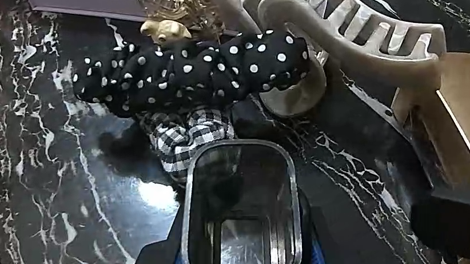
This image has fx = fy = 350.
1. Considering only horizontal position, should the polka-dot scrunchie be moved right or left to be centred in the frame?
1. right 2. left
1
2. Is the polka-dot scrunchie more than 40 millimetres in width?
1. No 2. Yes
1
